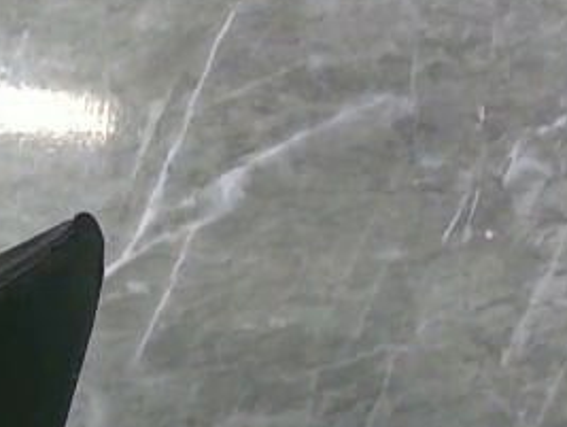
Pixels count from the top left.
Question: distance from the spot at (179, 147) to the spot at (514, 353)?
[A] 178 mm [B] 55 mm [C] 99 mm
Answer: A

Question: Camera-to-spot at (177, 311) range?
[A] 353 mm [B] 241 mm
Answer: A

Question: Depth reading at the spot at (279, 90)?
[A] 361 mm [B] 183 mm
Answer: A

Question: In this picture, how far from the camera is the spot at (408, 262)?
[A] 372 mm [B] 812 mm
Answer: A

Question: how far is the spot at (408, 262) from the spot at (241, 134) in real life
[A] 94 mm [B] 57 mm
Answer: A

Question: Does the spot at (179, 147) sit beyond the 200 mm mark from the camera?
[A] Yes [B] No
Answer: A

Question: From this vantage point, how far off is the spot at (241, 134)?
[A] 691 mm [B] 2568 mm [C] 1332 mm [D] 358 mm
Answer: D

